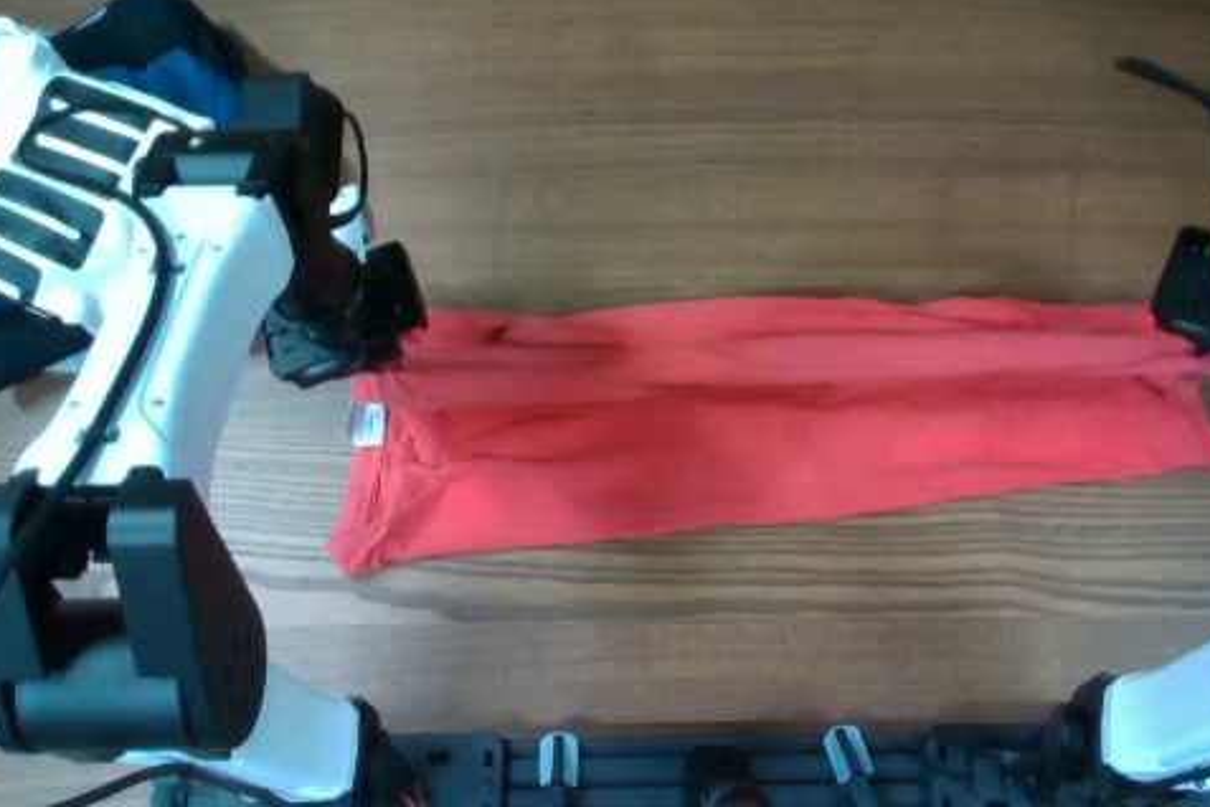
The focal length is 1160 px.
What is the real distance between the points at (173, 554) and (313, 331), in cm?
30.0
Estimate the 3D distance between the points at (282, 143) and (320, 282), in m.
0.11
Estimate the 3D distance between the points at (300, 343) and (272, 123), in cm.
15.2
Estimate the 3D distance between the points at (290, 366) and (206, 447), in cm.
25.2
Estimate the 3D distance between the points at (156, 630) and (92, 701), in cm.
4.5
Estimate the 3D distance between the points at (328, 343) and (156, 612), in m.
0.31
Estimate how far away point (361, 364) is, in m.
0.75
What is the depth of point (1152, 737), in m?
0.63
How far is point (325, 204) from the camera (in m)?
0.63
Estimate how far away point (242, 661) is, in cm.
47.3
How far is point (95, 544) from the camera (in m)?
0.46
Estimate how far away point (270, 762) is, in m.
0.57
